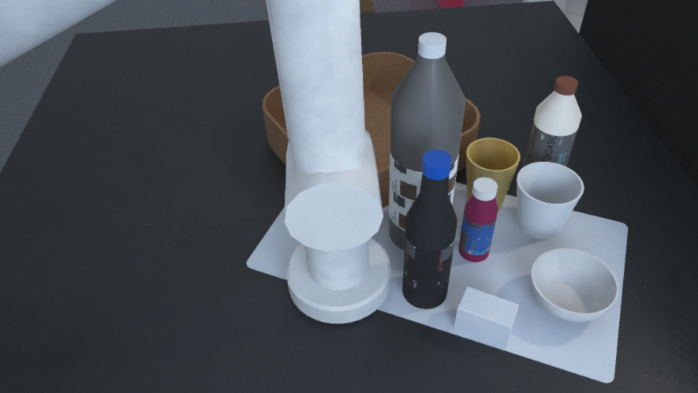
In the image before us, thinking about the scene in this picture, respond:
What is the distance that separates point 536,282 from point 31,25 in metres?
0.63

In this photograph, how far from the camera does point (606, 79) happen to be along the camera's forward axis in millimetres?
1112

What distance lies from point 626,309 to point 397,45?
28.89 inches

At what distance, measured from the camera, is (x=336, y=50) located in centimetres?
49.4

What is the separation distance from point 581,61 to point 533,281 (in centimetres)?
63.6

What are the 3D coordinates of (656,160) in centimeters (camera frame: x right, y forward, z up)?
(50.6, 93.6, 5.9)

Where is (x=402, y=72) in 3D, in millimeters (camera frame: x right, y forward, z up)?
(101, 1076, 235)

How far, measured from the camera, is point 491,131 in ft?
3.30

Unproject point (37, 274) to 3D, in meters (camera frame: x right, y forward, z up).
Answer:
(-0.442, 0.808, -0.110)

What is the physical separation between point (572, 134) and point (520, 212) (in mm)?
140

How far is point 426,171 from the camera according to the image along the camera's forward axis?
60.3 cm

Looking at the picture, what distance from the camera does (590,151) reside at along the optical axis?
0.96 m

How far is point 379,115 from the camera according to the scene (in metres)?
1.04

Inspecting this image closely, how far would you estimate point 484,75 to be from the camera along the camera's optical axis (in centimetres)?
113.7

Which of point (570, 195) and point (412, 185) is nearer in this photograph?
point (412, 185)

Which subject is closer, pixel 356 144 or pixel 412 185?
pixel 356 144

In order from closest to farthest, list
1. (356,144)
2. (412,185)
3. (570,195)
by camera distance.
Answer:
(356,144) → (412,185) → (570,195)

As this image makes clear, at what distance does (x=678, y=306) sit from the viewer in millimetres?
732

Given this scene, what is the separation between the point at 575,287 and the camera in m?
0.75

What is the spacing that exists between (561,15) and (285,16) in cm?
102.7

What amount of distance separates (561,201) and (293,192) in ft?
1.43

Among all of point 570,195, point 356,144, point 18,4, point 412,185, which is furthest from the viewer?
point 570,195

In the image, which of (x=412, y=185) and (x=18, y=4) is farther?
(x=412, y=185)
